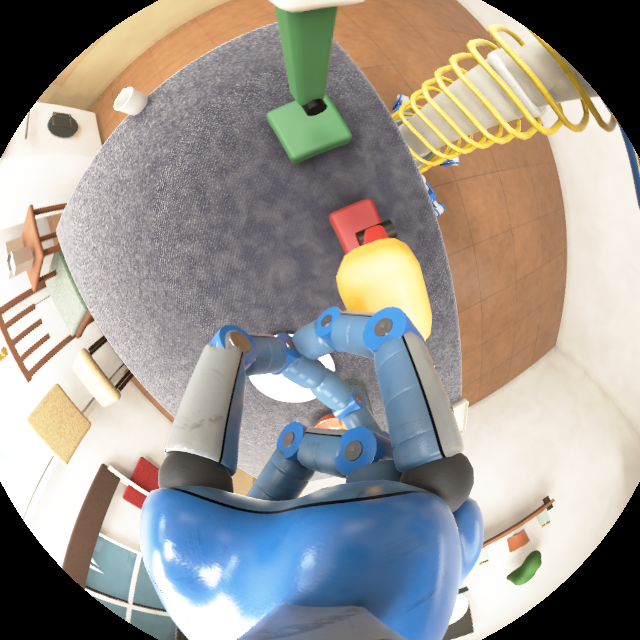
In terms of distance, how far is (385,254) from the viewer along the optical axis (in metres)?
0.11

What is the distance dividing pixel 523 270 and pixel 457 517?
210.3 cm

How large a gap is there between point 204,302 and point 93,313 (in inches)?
23.15

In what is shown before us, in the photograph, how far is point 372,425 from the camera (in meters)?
0.11

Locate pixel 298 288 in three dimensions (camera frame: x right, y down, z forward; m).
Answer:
(-0.052, -0.076, 0.518)

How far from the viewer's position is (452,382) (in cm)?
69.2

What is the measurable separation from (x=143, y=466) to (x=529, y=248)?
3.95 m

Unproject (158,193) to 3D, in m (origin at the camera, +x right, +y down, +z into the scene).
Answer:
(-0.419, -0.328, 0.381)

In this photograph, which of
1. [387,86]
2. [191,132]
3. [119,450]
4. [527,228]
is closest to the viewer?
[191,132]

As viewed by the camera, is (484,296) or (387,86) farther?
(484,296)

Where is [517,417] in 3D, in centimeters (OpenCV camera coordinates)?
(208.5, 102.9, 142.9)

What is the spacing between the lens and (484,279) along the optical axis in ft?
4.10

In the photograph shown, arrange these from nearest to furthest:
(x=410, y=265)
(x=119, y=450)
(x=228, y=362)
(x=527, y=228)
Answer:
(x=228, y=362), (x=410, y=265), (x=527, y=228), (x=119, y=450)

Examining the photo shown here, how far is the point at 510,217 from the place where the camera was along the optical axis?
1.03 m

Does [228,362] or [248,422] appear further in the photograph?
[248,422]

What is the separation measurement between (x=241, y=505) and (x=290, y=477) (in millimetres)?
46

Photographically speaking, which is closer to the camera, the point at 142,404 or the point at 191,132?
the point at 191,132

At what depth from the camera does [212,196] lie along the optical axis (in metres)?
0.41

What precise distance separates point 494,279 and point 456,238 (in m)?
0.52

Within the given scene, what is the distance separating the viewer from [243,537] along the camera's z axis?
2.1 centimetres

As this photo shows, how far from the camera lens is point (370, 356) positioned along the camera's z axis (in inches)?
3.06

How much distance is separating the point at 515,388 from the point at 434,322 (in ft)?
7.77

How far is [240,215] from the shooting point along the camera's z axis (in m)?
0.43
